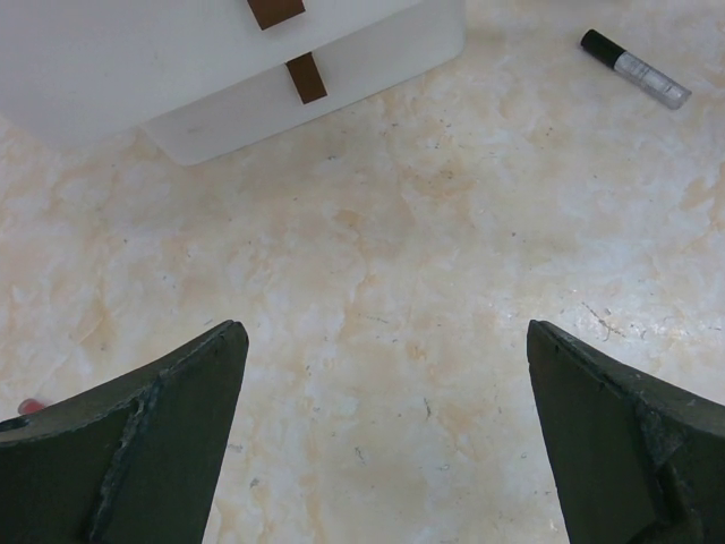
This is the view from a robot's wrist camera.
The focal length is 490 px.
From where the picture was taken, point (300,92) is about 37.2 cm away.
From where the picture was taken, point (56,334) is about 38.4 cm away.
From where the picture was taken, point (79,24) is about 18.7 cm away.
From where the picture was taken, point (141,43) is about 20.2 cm away.
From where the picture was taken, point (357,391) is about 31.5 cm away.
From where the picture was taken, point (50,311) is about 39.4 cm away.
